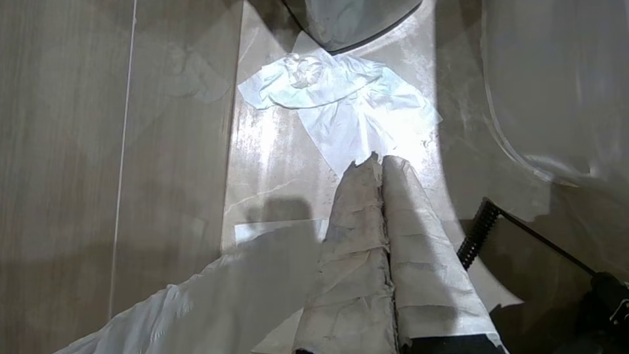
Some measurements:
Q: Which is nearer to us in this shot, the surface at (x=77, y=194) or the surface at (x=419, y=77)?
A: The surface at (x=77, y=194).
Q: Where along the depth axis is the surface at (x=144, y=209), counting from the camera?
A: 38.0 cm.
Q: Estimate, in the real 3D scene, the distance from the surface at (x=144, y=209) to the surface at (x=77, y=194).
A: 9.6 cm.
Q: I'd like the distance from the camera to the surface at (x=516, y=287).
A: 58.2 cm.
